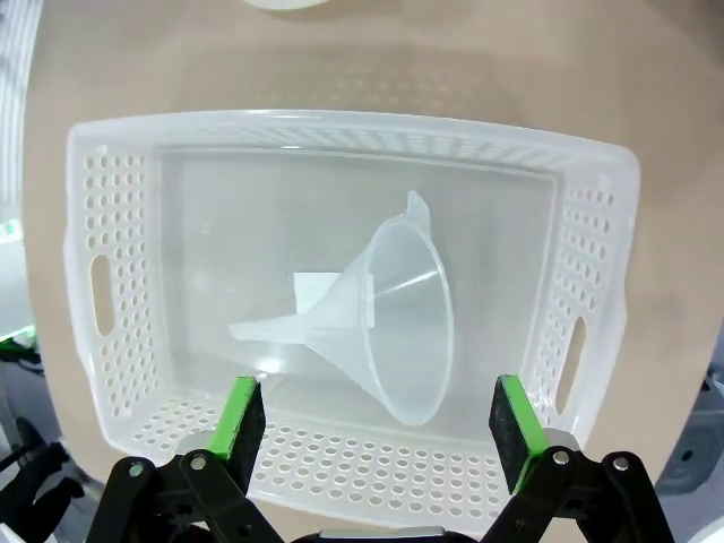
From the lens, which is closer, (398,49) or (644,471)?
(644,471)

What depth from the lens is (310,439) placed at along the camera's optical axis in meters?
0.266

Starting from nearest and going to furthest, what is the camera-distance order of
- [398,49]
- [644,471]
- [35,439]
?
[644,471] < [398,49] < [35,439]

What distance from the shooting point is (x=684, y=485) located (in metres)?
0.702

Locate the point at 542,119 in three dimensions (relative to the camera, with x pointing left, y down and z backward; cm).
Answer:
(-10.1, -9.0, -20.6)

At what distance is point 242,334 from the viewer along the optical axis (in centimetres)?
27.4

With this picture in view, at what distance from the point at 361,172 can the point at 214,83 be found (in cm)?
11.6

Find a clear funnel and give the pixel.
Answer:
(389, 321)

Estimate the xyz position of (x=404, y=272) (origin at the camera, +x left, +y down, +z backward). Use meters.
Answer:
(-0.024, -0.003, -0.243)

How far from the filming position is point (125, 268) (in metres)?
0.241

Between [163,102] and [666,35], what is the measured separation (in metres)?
0.339

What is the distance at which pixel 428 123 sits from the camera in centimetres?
15.2

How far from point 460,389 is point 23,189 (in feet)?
1.374

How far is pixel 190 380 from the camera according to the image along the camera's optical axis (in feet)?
0.963

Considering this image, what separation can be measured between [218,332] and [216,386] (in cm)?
4.7

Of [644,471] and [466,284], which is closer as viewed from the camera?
[644,471]

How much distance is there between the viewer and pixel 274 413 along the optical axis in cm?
28.6

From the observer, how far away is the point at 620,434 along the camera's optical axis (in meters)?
0.241
